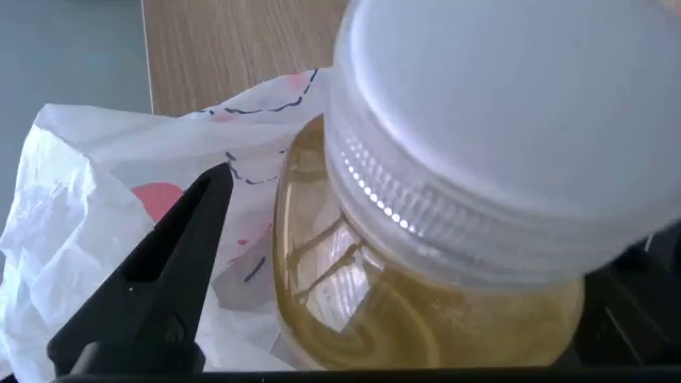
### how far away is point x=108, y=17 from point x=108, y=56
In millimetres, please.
The distance is about 193 mm.

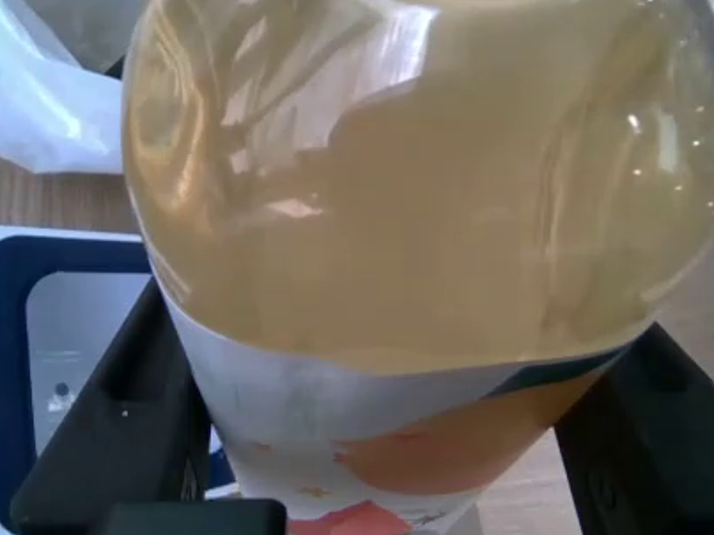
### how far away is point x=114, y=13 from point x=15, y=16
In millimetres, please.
The distance is about 133 mm.

